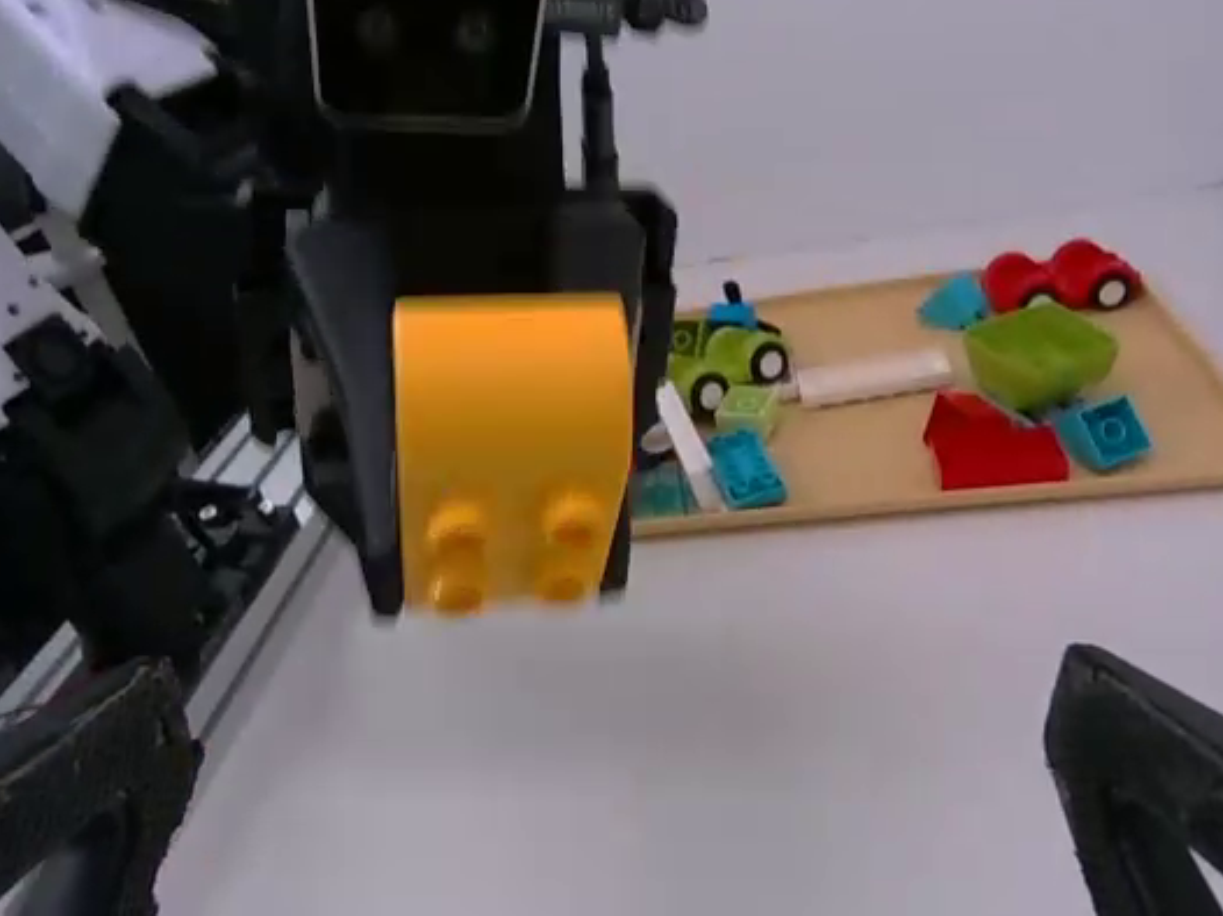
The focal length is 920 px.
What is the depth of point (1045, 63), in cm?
74.5
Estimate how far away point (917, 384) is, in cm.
58.9
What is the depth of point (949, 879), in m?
0.325
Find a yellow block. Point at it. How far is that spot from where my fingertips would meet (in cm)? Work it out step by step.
Where the fingertips would meet: at (618, 703), depth ~ 9.5 cm
Yellow block: at (512, 387), depth ~ 11.9 cm
Ahead = object depth - fingertip depth = 11.9 - 9.5 = 2.4 cm
Right of the fingertips ~ -1.4 cm
Down from the fingertips ~ -3.2 cm
Distance = sqrt(ahead**2 + right**2 + down**2) = sqrt(2.4**2 + (-1.4)**2 + (-3.2)**2) = 4.2 cm
